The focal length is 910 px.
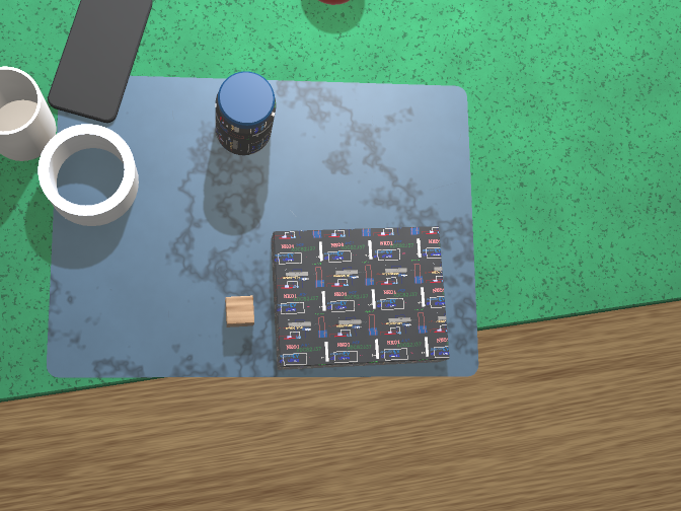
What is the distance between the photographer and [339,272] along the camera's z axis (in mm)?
946

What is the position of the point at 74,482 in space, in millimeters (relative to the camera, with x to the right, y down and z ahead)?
(-511, 435, 1738)

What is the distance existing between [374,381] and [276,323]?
3.052 ft

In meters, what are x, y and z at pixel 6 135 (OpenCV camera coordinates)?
(-0.327, -0.117, 0.883)

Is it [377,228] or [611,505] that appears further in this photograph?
[611,505]

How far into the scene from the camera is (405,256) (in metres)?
0.96

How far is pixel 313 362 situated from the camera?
0.93m

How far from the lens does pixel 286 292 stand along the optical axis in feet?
3.06

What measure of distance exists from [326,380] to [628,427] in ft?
2.08

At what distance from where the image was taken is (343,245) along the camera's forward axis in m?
0.95

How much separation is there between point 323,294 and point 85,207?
0.846 ft

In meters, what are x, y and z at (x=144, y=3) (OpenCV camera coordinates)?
(-0.218, -0.280, 1.010)

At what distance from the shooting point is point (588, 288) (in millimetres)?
1027

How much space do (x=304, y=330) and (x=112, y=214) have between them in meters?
0.23

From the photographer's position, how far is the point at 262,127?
925 mm

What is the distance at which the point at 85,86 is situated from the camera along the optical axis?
0.98 meters

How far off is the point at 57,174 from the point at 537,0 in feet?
1.93

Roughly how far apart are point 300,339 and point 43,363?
0.876ft

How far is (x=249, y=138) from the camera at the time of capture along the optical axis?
3.080 feet

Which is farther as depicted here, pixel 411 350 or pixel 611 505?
pixel 611 505
